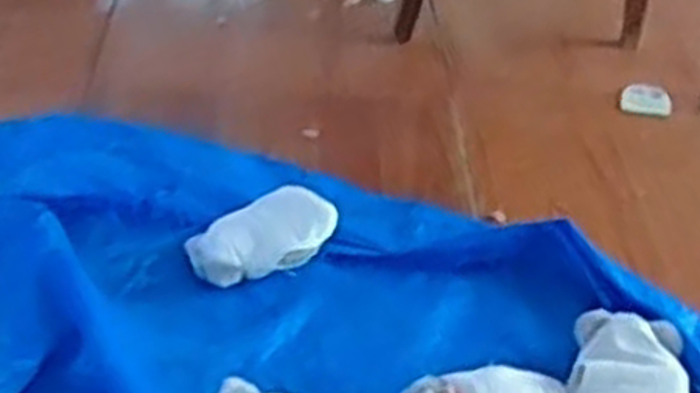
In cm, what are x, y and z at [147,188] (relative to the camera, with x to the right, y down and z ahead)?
(-27.2, -1.1, 149.7)

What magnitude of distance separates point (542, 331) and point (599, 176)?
0.348 meters

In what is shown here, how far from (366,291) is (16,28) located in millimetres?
928

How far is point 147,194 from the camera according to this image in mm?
1480

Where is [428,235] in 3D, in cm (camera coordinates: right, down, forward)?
(10.0, 5.0, 145.7)

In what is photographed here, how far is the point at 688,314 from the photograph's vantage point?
4.369ft

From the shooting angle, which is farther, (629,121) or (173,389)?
(629,121)

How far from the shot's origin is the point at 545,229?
142.2cm

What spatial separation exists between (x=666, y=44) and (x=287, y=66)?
622 mm

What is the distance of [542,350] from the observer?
4.249ft

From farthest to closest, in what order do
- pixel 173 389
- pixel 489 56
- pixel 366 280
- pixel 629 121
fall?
1. pixel 489 56
2. pixel 629 121
3. pixel 366 280
4. pixel 173 389

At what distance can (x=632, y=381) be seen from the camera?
1216 mm

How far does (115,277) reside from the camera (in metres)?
1.385

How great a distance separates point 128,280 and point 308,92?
58.1 centimetres

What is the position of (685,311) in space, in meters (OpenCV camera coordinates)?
(0.388, 0.134, 1.338)

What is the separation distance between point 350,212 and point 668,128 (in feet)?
1.760

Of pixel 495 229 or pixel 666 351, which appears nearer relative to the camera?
pixel 666 351

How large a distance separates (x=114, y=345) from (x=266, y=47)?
0.786 m

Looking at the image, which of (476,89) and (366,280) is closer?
(366,280)

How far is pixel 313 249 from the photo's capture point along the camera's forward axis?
4.531ft

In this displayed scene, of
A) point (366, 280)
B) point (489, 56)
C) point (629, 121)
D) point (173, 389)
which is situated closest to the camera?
point (173, 389)

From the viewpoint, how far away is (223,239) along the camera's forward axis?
137.3 centimetres

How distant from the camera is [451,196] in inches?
61.91
